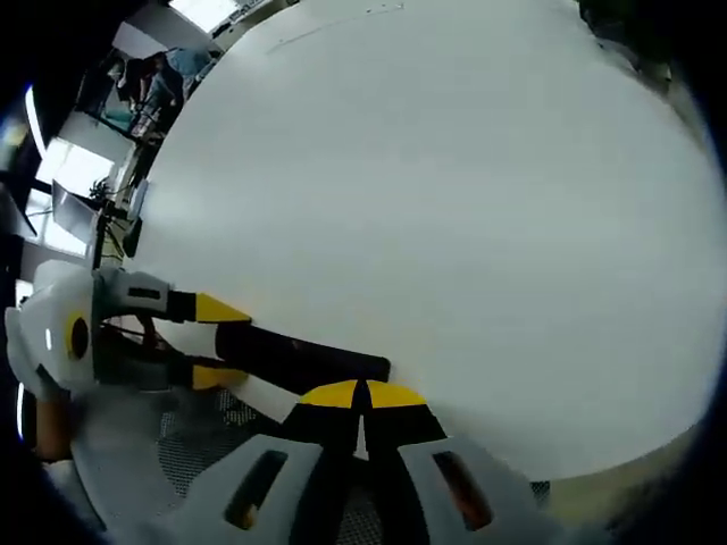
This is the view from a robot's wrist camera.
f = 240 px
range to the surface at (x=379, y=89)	0.175 meters.
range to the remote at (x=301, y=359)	0.149 meters.
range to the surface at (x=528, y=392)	0.100 meters.
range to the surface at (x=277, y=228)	0.186 meters.
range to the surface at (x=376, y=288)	0.146 meters.
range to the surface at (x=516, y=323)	0.112 meters.
